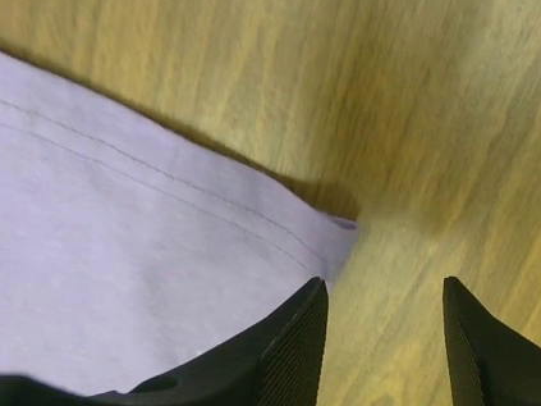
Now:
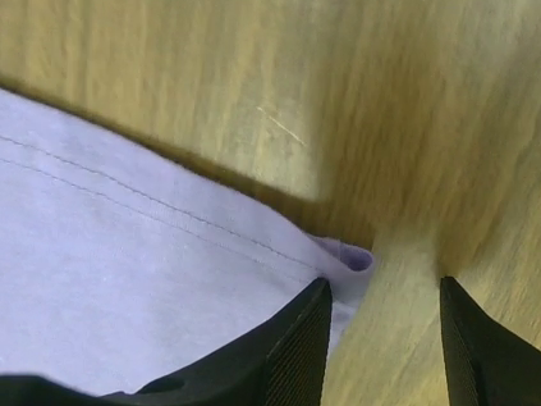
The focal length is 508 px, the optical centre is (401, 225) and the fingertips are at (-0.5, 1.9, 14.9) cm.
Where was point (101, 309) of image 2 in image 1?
[90, 276]
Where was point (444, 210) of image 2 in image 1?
[423, 188]
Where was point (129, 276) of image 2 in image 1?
[121, 243]
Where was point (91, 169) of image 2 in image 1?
[91, 137]
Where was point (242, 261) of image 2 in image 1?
[233, 230]
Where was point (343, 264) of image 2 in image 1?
[329, 234]
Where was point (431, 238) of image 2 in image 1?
[410, 214]
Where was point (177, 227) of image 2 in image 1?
[172, 195]
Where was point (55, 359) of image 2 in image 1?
[39, 326]
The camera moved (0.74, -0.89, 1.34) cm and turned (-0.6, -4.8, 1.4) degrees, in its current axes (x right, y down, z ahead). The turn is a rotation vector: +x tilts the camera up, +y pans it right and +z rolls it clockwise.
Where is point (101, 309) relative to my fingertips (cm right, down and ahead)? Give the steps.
Match in image 1: (90, 276)
Lens distortion: small
With the camera's turn undone = (90, 276) rotated by (0.6, 4.8, -1.4) degrees = (147, 275)
Disparity in x = 147 − 101 = 46 px
Pixels from centre = 147 − 401 = -254 px
Depth = (focal length × move right − pixels from centre × move ahead) / disparity = (508 × 0.74 − (-254) × 1.34) / 46 = (375.92 − (-340.36)) / 46 = 716.28 / 46 = 15.6 cm
Right of the camera = (x − centre x) × depth / focal length = (101 − 401) × 15.6 / 508 = -9.2 cm
Down from the camera = (y − centre y) × depth / focal length = (309 − 225) × 15.6 / 508 = 2.6 cm
From the fingertips = (right, down, depth) − fingertips = (-9.2, 2.6, 15.6) − (-0.5, 1.9, 14.9) = (-8.7, 0.7, 0.7) cm
Is that point where the fingertips would close? no
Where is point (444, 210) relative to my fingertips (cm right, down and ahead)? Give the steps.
Match in image 1: (423, 188)
Lens distortion: small
With the camera's turn undone = (423, 188) rotated by (0.6, 4.8, -1.4) degrees = (465, 181)
Disparity in y = 181 − 210 = -29 px
Pixels from centre = 181 − 225 = -44 px
Depth = (focal length × move down − pixels from centre × move ahead) / disparity = (508 × (-0.89) − (-44) × 1.34) / (-29) = (-452.12 − (-58.96)) / (-29) = -393.16 / (-29) = 13.6 cm
Right of the camera = (x − centre x) × depth / focal length = (444 − 401) × 13.6 / 508 = 1.2 cm
Down from the camera = (y − centre y) × depth / focal length = (210 − 225) × 13.6 / 508 = -0.4 cm
From the fingertips = (right, down, depth) − fingertips = (1.2, -0.4, 13.6) − (-0.5, 1.9, 14.9) = (1.7, -2.3, -1.3) cm
Is that point where the fingertips would close? no
